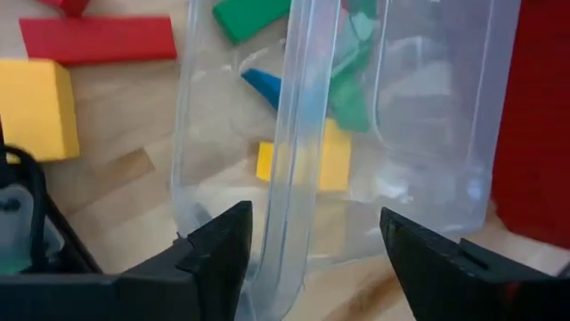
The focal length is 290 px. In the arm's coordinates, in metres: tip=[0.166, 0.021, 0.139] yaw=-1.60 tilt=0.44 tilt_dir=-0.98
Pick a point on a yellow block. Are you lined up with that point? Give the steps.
Yellow block: pixel (36, 93)
Spot straight below the gripper: (237, 170)
Offset right in the image ≈ -0.128 m
Offset up in the image ≈ 0.056 m
Image right, in the arm's axes = (cos(yaw), sin(yaw)) = (cos(-1.60), sin(-1.60)) = (-0.029, -1.000)
Image up, in the arm's axes = (-sin(yaw), cos(yaw)) = (1.000, -0.029)
Move = offset right · image right + offset up · image up = -0.128 · (-0.029, -1.000) + 0.056 · (1.000, -0.029) = (0.060, 0.126) m
New position = tip + move = (0.166, 0.021) + (0.060, 0.126) = (0.226, 0.147) m
Distance to move = √(0.060² + 0.126²) = 0.140 m
Lined up (within 0.02 m)? 0.140 ≥ 0.02, so no
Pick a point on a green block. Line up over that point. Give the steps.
Green block: pixel (244, 16)
Spot straight below the gripper: (237, 170)
Offset right in the image ≈ 0.006 m
Offset up in the image ≈ 0.127 m
Image right, in the arm's axes = (cos(yaw), sin(yaw)) = (cos(-1.60), sin(-1.60)) = (-0.029, -1.000)
Image up, in the arm's axes = (-sin(yaw), cos(yaw)) = (1.000, -0.029)
Move = offset right · image right + offset up · image up = 0.006 · (-0.029, -1.000) + 0.127 · (1.000, -0.029) = (0.127, -0.010) m
New position = tip + move = (0.166, 0.021) + (0.127, -0.010) = (0.293, 0.011) m
Distance to move = √(0.127² + (-0.010)²) = 0.127 m
Lined up already (within 0.02 m)? 0.127 ≥ 0.02, so no
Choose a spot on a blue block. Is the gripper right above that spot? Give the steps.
Blue block: pixel (264, 81)
Spot straight below the gripper: (237, 170)
Offset right in the image ≈ 0.021 m
Offset up in the image ≈ 0.075 m
Image right, in the arm's axes = (cos(yaw), sin(yaw)) = (cos(-1.60), sin(-1.60)) = (-0.029, -1.000)
Image up, in the arm's axes = (-sin(yaw), cos(yaw)) = (1.000, -0.029)
Move = offset right · image right + offset up · image up = 0.021 · (-0.029, -1.000) + 0.075 · (1.000, -0.029) = (0.074, -0.023) m
New position = tip + move = (0.166, 0.021) + (0.074, -0.023) = (0.240, -0.002) m
Distance to move = √(0.074² + (-0.023)²) = 0.077 m
Lined up (within 0.02 m)? 0.077 ≥ 0.02, so no
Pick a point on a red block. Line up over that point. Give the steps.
Red block: pixel (90, 40)
Spot straight below the gripper: (237, 170)
Offset right in the image ≈ -0.102 m
Offset up in the image ≈ 0.096 m
Image right, in the arm's axes = (cos(yaw), sin(yaw)) = (cos(-1.60), sin(-1.60)) = (-0.029, -1.000)
Image up, in the arm's axes = (-sin(yaw), cos(yaw)) = (1.000, -0.029)
Move = offset right · image right + offset up · image up = -0.102 · (-0.029, -1.000) + 0.096 · (1.000, -0.029) = (0.099, 0.099) m
New position = tip + move = (0.166, 0.021) + (0.099, 0.099) = (0.265, 0.120) m
Distance to move = √(0.099² + 0.099²) = 0.140 m
Lined up already (within 0.02 m)? 0.140 ≥ 0.02, so no
